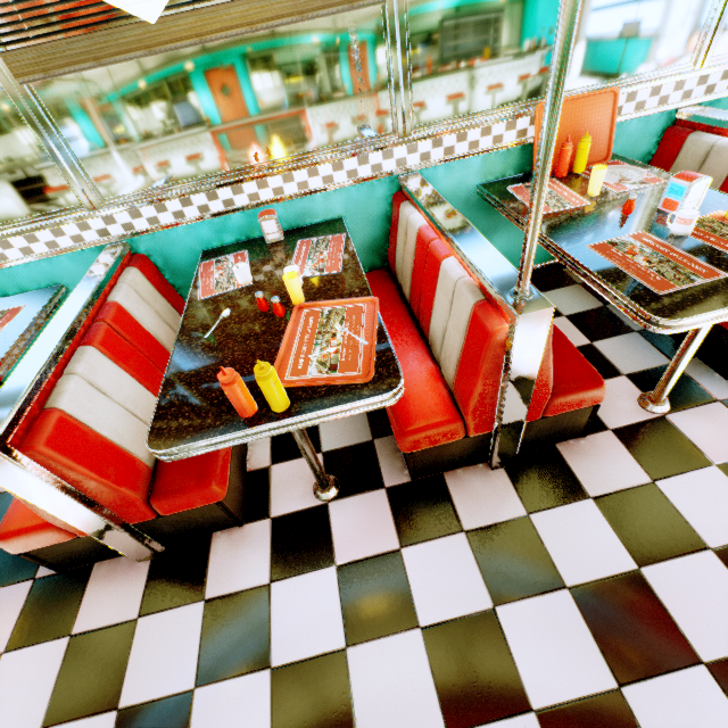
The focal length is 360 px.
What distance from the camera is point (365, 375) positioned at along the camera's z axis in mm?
1431

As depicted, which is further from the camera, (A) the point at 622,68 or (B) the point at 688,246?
(A) the point at 622,68

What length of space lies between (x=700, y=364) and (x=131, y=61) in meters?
3.72

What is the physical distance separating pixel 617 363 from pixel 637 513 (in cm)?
104

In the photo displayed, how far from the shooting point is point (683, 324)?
4.61 ft

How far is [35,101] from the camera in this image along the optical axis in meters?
1.91

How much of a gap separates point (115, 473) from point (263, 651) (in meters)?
1.02

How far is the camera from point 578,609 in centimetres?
154

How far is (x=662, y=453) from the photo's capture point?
1.95 m

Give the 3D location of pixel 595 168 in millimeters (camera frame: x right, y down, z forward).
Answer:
(1336, -1126, 2102)

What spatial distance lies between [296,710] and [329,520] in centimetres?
75

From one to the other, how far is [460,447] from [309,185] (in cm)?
190

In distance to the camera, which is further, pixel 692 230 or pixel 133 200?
pixel 133 200

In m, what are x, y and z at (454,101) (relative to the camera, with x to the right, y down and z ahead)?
(0.57, -1.64, 2.28)

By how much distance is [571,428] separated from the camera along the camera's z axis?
2.00 meters

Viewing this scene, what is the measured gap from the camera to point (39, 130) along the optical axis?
1.98 metres

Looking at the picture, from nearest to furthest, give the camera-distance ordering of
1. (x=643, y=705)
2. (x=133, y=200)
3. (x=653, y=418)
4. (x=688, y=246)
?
(x=643, y=705) < (x=688, y=246) < (x=653, y=418) < (x=133, y=200)

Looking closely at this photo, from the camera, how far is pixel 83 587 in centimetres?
194

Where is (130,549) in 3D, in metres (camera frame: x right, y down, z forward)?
(-1.20, 0.96, 1.87)

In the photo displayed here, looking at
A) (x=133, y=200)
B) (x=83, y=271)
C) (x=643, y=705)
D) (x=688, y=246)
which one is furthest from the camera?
(x=83, y=271)

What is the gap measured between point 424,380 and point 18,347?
2.31 m

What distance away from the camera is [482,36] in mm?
2088

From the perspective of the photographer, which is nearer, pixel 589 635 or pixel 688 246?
pixel 589 635
